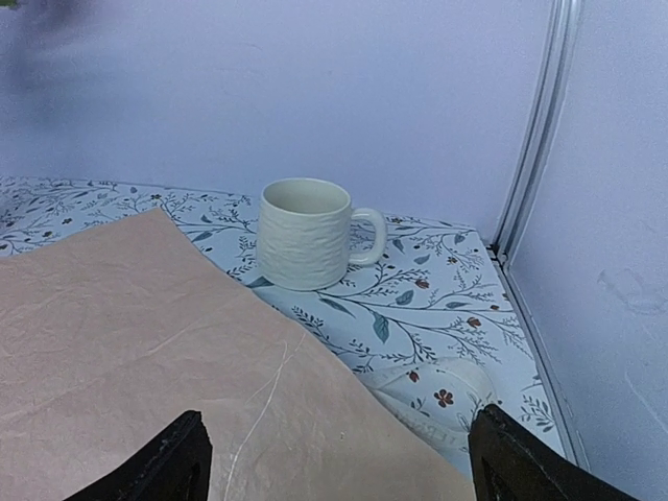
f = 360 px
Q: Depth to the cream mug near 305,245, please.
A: I'd say 32.4cm.
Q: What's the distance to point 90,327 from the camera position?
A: Its depth is about 26.6cm.
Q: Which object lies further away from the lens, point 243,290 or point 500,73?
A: I think point 500,73.
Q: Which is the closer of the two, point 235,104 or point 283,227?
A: Point 283,227 is closer to the camera.
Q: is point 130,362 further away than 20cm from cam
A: Yes.
